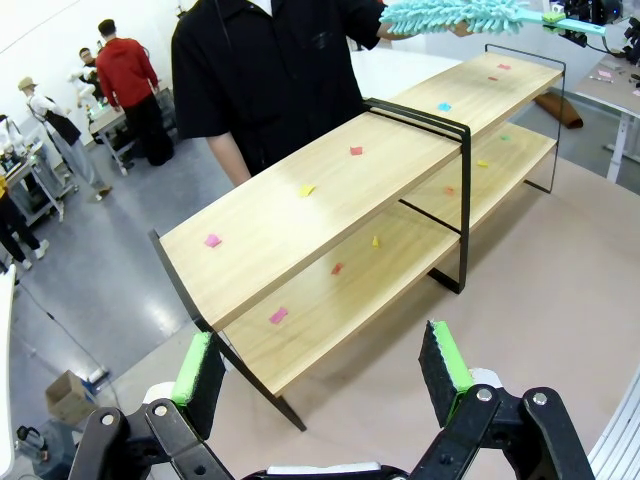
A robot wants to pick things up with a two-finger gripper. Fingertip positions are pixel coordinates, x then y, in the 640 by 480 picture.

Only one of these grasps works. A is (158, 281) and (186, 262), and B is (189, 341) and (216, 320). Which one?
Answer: A

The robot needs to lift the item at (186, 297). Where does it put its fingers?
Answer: [[165, 289], [188, 272]]

